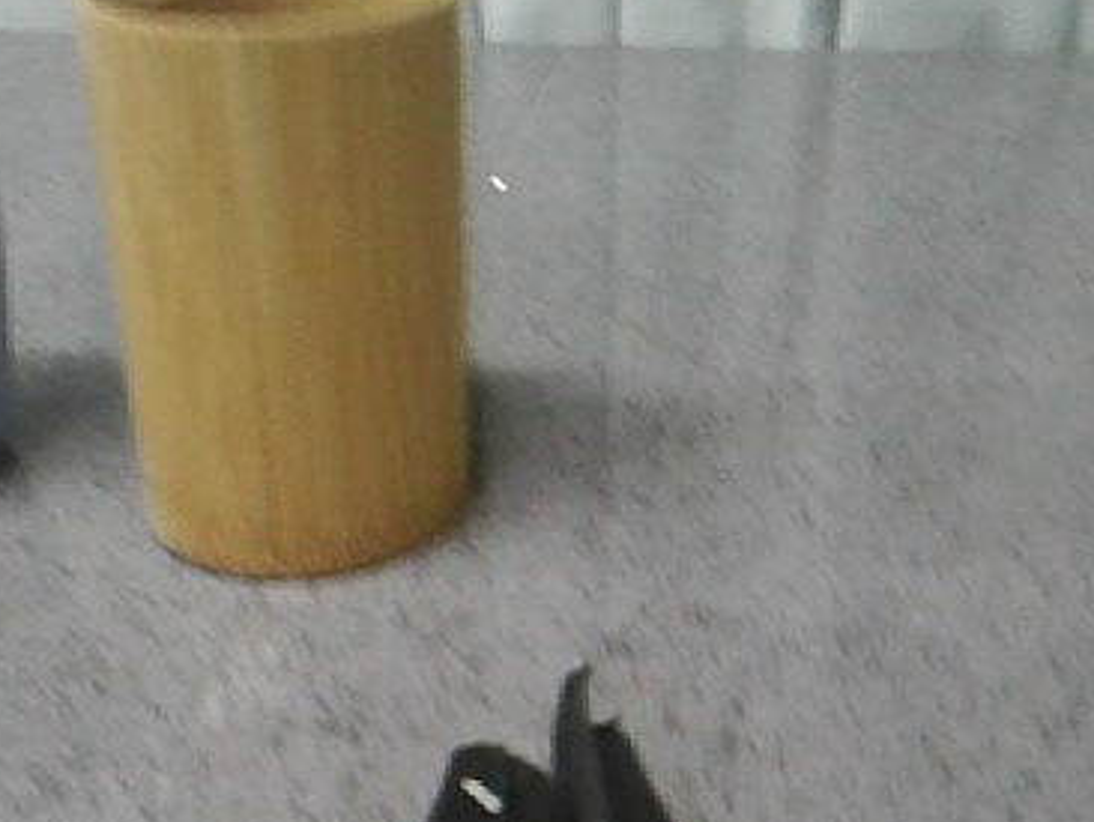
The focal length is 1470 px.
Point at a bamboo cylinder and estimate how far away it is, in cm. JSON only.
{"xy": [270, 82], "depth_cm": 28.0}
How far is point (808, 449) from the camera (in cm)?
38.9
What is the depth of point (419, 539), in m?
0.351
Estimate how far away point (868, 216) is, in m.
0.532
